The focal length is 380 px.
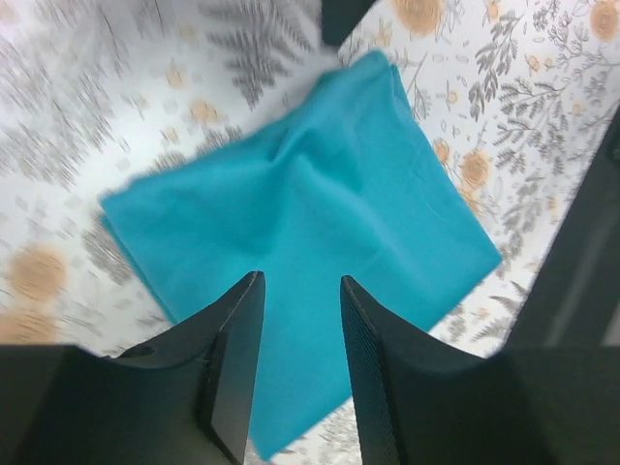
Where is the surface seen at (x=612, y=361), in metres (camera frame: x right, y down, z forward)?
(0.027, 0.011, 0.033)

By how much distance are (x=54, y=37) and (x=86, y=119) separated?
4.9cm

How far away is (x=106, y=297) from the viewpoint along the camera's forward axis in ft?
0.77

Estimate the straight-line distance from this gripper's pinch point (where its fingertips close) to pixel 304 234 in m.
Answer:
0.09

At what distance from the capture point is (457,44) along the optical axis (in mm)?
315

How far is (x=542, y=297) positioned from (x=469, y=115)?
0.19 m

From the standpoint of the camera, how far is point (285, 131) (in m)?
0.22

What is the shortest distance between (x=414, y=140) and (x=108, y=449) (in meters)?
0.27

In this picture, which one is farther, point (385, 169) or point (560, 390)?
point (385, 169)

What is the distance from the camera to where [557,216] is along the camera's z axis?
1.184ft

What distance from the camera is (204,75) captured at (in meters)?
0.25

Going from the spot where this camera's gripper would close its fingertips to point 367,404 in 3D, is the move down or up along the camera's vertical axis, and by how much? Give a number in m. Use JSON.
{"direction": "down", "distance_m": 0.019}

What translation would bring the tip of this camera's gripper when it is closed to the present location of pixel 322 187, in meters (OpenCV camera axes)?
(0.013, -0.047, 0.079)

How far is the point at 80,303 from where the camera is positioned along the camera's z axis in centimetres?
23.2

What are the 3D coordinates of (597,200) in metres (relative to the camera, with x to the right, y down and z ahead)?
(0.297, -0.036, 0.379)

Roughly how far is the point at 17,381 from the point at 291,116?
0.24m

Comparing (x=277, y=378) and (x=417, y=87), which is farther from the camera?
(x=417, y=87)

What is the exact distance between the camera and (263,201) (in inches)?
8.49

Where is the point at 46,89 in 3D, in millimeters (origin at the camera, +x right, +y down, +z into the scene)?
(-151, -86, 221)

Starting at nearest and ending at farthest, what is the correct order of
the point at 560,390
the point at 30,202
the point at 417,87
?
1. the point at 560,390
2. the point at 30,202
3. the point at 417,87

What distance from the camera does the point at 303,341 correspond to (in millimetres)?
246

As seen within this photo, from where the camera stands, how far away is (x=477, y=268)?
286 mm

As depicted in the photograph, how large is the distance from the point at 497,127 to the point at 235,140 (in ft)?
0.76

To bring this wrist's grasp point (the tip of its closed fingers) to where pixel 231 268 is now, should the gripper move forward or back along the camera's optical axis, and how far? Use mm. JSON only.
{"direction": "forward", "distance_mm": 89}

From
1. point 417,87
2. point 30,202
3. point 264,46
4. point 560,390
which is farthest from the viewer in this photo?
point 417,87

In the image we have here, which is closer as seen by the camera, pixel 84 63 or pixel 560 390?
pixel 560 390

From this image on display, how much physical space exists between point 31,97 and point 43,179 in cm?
4.8
